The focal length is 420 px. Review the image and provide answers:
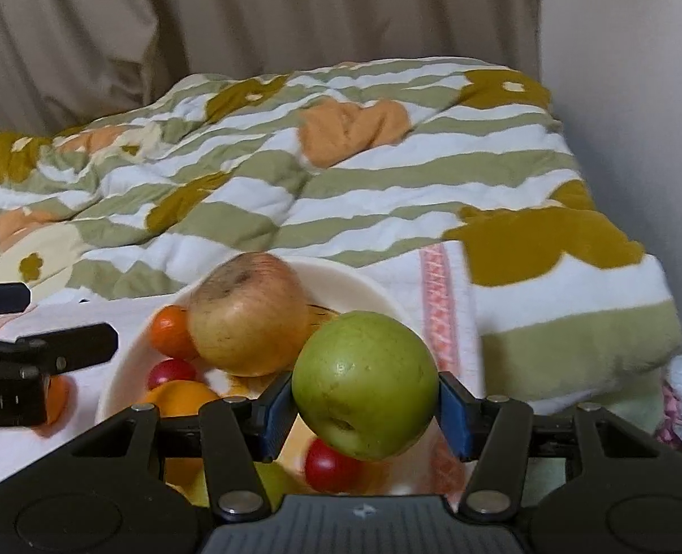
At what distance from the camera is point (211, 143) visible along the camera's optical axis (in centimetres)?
87.4

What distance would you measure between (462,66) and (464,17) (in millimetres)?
303

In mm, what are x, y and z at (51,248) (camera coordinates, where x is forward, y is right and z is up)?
(723, -600, 60)

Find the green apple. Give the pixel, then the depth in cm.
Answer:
(366, 385), 11.3 cm

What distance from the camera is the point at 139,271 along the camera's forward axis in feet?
1.891

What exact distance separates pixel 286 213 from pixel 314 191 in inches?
2.65

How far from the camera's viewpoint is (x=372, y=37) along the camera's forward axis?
114.7 centimetres

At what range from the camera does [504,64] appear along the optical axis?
115.8 cm

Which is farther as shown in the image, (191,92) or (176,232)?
(191,92)

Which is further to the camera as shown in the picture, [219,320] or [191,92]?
[191,92]

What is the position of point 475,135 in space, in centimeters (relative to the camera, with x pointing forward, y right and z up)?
(70.3, 24.0, 25.5)

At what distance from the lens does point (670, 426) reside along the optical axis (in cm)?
42.6

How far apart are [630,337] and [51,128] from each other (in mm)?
1766

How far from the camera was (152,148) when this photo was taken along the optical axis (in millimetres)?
955

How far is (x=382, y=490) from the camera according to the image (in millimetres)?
175

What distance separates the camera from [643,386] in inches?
15.61

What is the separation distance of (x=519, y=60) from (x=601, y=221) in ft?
2.965

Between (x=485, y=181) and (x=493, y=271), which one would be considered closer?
(x=493, y=271)

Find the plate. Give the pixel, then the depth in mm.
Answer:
(357, 286), 253 mm
